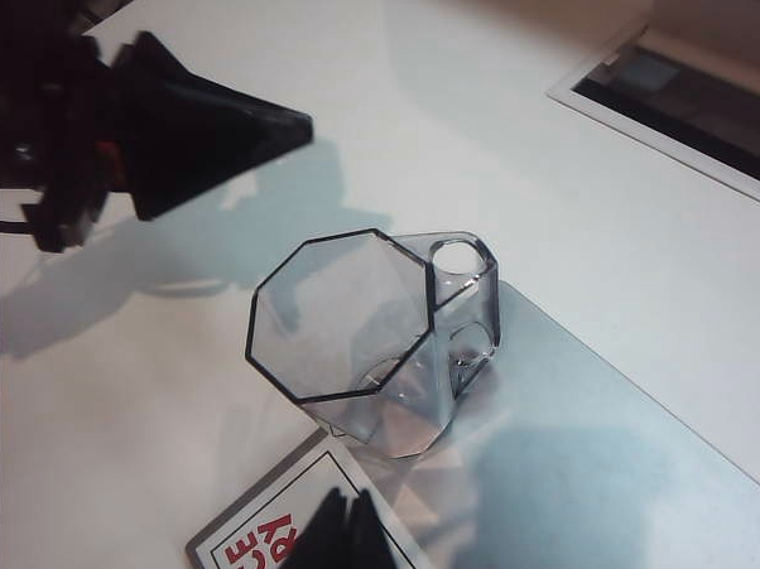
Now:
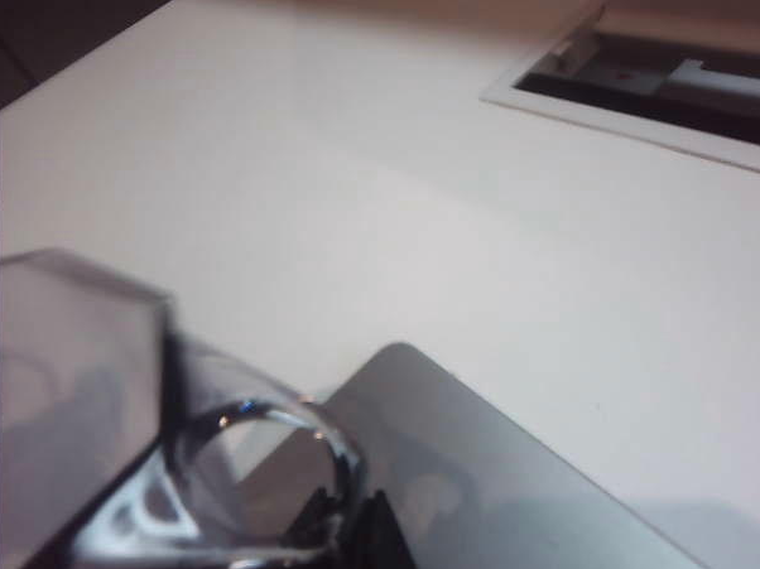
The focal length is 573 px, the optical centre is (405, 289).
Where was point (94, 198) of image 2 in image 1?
hidden
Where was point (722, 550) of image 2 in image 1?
[668, 405]
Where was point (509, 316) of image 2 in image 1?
[560, 267]
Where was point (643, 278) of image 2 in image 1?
[647, 252]
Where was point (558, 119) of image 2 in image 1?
[603, 123]
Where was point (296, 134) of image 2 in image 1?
[396, 99]
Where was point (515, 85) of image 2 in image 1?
[574, 88]
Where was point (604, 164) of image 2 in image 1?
[631, 167]
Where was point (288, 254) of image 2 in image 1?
[402, 202]
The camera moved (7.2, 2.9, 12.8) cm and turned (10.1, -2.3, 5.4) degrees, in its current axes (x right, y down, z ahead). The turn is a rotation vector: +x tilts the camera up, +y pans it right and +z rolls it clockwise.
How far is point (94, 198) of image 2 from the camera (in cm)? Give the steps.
In image 1: hidden, so can't triangulate
Estimated depth ≈ 40.4 cm
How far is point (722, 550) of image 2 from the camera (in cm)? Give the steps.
In image 1: (668, 405)
Lens distortion: small
With the camera's turn undone = (668, 405) rotated by (-10.1, 2.3, -5.4) degrees = (726, 490)
Parallax in y = 490 − 550 = -60 px
Pixels from centre = 490 − 289 = 201 px
Depth = (focal length × move down − pixels from centre × move ahead) ÷ parallax = (573 × 2.9 − 201 × 12.8) ÷ (-60) = (1661.7 − 2572.8) ÷ (-60) = -911.1 ÷ (-60) = 15.2 cm
